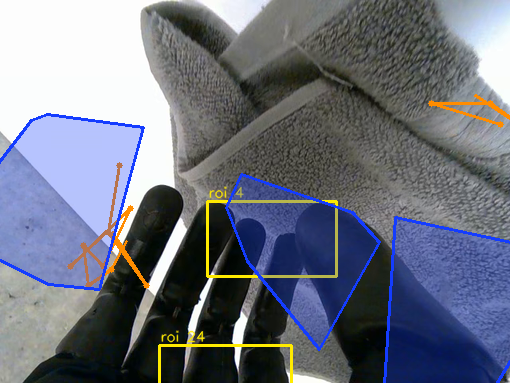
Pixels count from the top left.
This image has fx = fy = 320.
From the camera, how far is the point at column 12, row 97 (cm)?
42.2 cm
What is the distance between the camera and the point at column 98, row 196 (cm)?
48.4 cm
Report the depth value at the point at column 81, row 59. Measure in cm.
28.9 cm
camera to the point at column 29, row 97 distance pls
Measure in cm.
39.6 cm
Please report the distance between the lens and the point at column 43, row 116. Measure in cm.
41.0 cm
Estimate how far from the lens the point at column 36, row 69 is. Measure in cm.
34.1 cm
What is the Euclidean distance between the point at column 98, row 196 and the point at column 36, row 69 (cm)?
19.9 cm
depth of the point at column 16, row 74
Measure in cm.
37.4 cm
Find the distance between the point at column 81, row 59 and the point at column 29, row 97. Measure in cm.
16.6 cm
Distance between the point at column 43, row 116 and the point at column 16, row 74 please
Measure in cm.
5.7 cm
